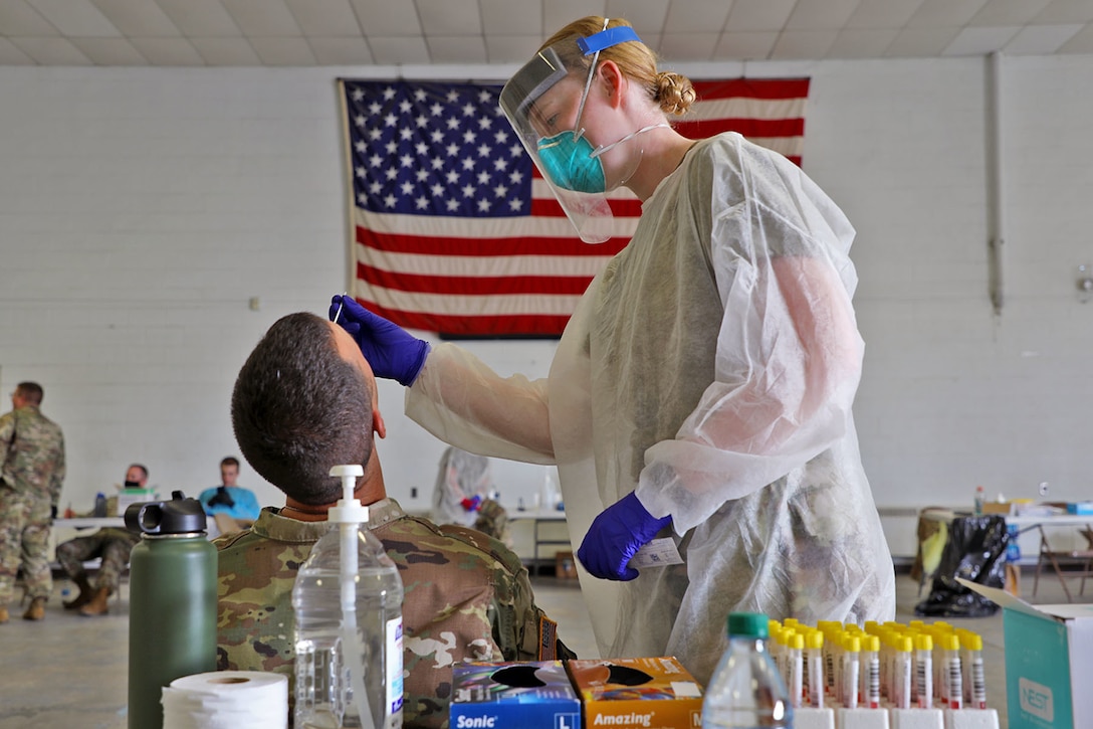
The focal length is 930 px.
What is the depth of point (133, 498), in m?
6.496
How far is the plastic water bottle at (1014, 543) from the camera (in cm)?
693.0
